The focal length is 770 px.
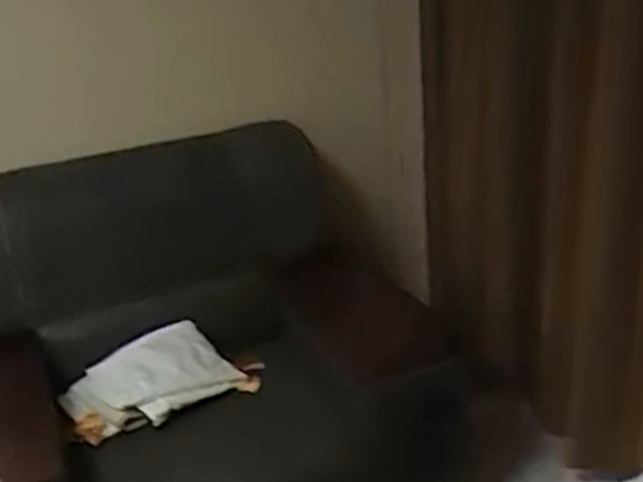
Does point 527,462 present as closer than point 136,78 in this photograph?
No

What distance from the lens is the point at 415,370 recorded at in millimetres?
1683

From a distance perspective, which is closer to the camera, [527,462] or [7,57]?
[7,57]

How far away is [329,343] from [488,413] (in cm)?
41.4

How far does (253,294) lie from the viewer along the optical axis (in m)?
1.749

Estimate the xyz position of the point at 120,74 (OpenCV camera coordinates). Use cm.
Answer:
(-42.9, -35.5, 165.4)

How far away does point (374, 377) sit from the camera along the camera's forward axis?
170.2cm

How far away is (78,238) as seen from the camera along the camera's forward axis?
5.750 feet

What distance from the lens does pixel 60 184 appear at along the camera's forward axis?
5.691ft

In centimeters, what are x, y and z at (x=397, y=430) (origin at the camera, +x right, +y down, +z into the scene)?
(16.8, 41.9, 169.7)

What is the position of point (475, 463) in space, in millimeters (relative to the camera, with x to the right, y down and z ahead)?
(353, 508, 1751)

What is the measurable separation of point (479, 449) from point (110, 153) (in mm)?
1064

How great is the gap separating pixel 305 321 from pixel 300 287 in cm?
7.7

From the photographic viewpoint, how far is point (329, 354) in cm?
171.8

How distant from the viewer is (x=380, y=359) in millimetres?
1707

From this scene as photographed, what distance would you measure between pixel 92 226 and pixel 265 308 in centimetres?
43.3

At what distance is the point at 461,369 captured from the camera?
5.453ft

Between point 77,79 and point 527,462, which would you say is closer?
point 77,79

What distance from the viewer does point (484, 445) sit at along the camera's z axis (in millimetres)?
1751

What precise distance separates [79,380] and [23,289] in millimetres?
246

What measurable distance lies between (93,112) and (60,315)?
1.501ft
